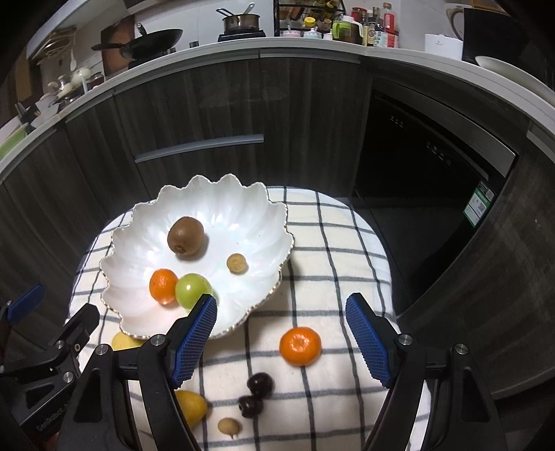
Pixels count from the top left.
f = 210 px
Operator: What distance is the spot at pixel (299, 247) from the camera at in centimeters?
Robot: Approximately 33.2 cm
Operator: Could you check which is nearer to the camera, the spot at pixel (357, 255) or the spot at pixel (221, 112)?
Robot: The spot at pixel (357, 255)
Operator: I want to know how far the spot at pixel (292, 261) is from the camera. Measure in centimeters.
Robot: Approximately 31.6 cm
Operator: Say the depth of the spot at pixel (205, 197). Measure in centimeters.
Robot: Approximately 35.7 cm
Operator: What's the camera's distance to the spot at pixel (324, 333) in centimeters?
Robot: Approximately 24.3 cm
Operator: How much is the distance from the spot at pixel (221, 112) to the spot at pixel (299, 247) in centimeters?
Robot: Approximately 63.8 cm
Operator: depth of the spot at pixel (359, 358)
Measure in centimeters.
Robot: Approximately 21.7 cm
